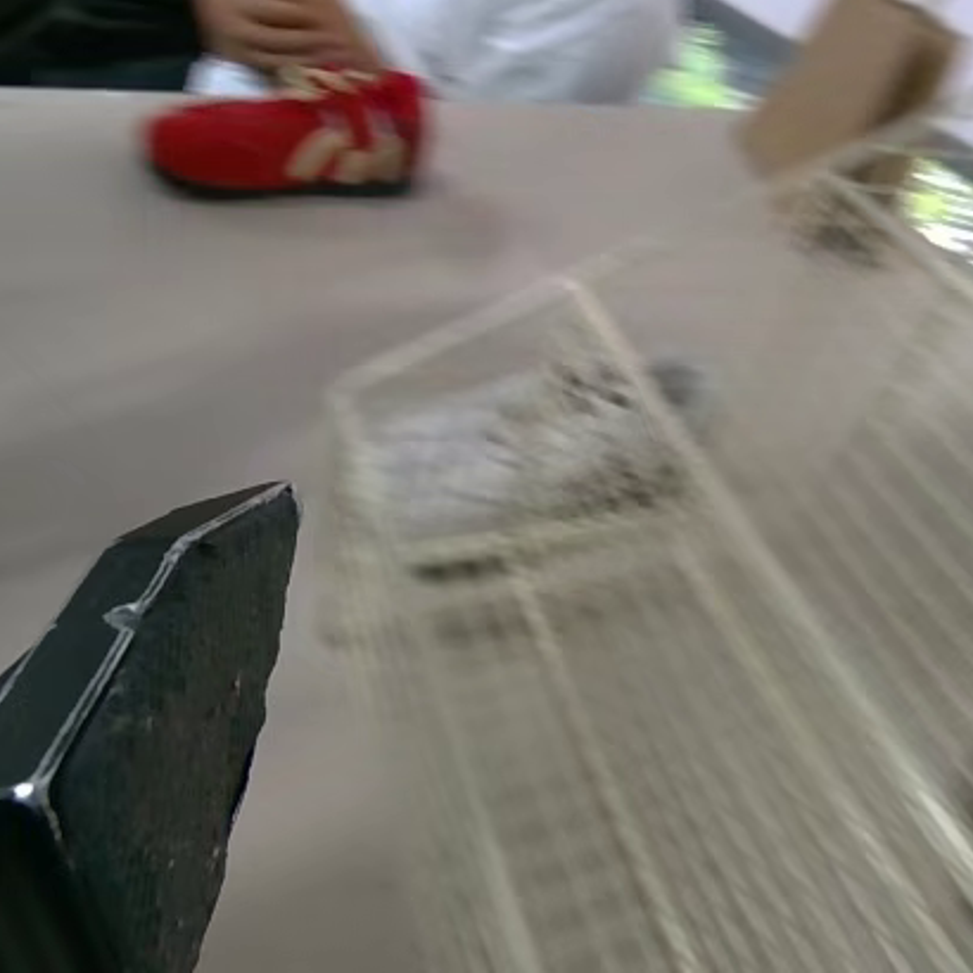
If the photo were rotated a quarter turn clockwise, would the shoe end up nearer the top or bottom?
Top.
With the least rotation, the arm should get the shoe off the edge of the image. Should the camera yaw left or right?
Right.
